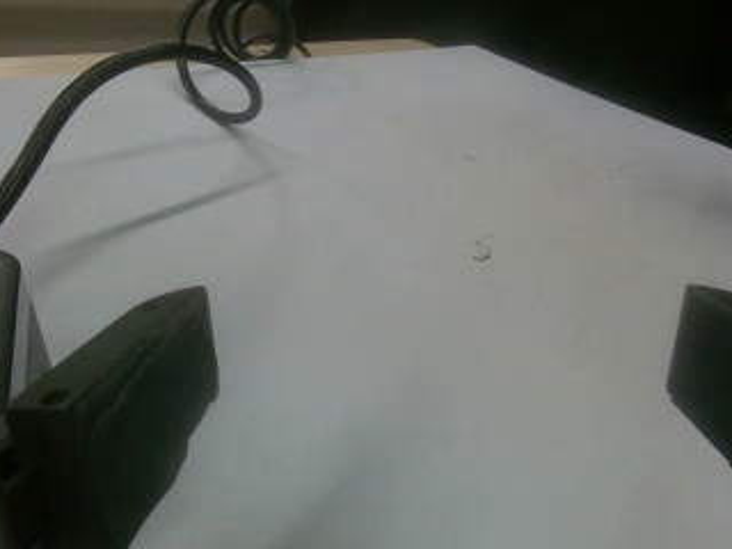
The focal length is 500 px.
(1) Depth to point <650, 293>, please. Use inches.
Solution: Approximately 10.8 in.
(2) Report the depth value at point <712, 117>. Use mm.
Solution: I'd estimate 634 mm.
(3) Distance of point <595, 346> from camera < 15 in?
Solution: yes
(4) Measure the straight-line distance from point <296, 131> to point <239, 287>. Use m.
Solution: roughly 0.172 m
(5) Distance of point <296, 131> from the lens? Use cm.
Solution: Estimated at 35.6 cm.
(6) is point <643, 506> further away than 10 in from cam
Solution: no
